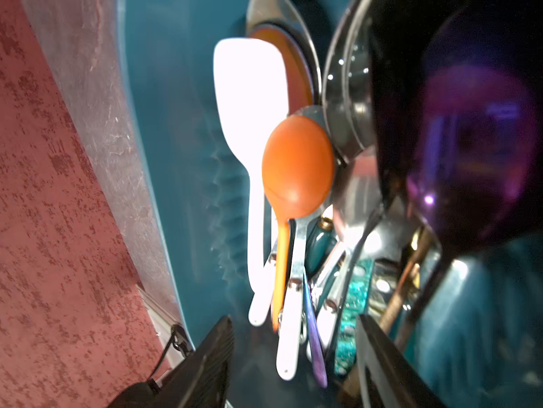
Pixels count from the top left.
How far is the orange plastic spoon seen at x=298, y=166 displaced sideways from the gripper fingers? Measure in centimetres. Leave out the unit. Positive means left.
-0.1
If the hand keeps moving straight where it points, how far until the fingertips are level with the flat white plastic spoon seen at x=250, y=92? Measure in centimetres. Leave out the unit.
5.8
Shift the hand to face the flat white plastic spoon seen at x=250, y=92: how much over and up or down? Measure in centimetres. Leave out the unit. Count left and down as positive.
(2.2, -8.2)
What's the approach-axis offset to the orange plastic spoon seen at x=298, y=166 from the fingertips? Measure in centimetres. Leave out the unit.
3.1
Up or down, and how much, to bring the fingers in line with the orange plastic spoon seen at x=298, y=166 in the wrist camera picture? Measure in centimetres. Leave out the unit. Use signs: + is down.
-5.6
